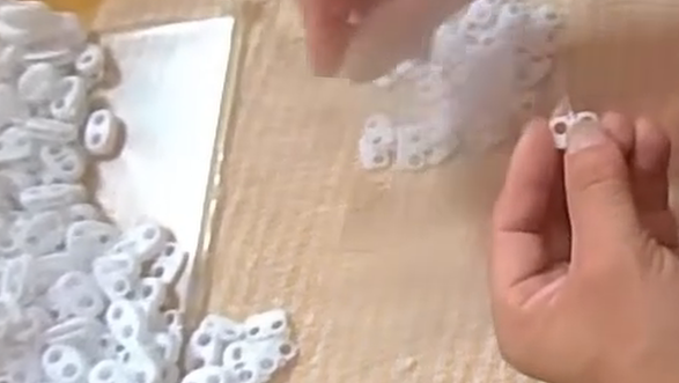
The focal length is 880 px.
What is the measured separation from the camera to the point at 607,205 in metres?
0.277

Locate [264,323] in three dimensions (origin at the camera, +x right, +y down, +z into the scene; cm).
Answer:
(-3.2, 5.7, 38.6)

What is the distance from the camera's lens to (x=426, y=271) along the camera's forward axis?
37.7 centimetres

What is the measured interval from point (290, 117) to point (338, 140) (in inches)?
1.07

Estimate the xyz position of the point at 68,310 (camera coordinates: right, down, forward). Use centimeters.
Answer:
(-11.1, 5.0, 38.5)

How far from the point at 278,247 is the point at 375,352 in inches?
2.63

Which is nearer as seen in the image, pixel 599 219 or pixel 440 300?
pixel 599 219

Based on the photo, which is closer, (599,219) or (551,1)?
(599,219)

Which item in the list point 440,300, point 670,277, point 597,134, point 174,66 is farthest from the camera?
point 174,66

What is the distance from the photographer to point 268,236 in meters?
0.404

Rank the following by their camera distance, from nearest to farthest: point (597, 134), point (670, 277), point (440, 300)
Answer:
1. point (670, 277)
2. point (597, 134)
3. point (440, 300)

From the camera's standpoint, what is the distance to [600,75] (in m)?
0.390

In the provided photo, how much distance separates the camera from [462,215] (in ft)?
1.247

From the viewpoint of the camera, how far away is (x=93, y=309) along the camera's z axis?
1.267ft

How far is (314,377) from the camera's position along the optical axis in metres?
0.375

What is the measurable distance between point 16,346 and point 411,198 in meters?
0.173

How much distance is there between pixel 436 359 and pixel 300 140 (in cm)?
12.3

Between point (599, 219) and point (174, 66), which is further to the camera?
point (174, 66)

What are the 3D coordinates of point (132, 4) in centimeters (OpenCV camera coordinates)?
(-10.2, -9.4, 46.1)

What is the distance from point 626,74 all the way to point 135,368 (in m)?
0.247

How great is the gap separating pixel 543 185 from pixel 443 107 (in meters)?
0.096

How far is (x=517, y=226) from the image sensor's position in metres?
0.313

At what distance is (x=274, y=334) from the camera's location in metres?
0.383
